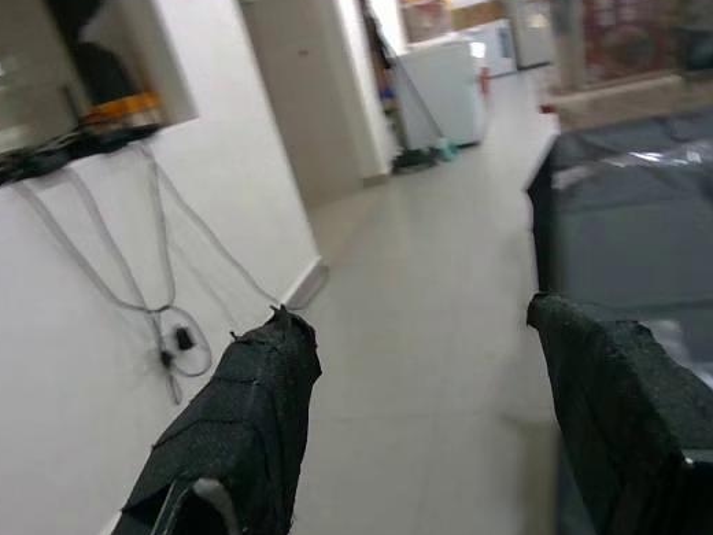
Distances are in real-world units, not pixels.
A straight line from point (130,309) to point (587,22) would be 121.3 cm long.
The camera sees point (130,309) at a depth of 140.0 cm.
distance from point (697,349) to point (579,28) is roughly 94.9 cm
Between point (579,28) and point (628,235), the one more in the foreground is point (628,235).
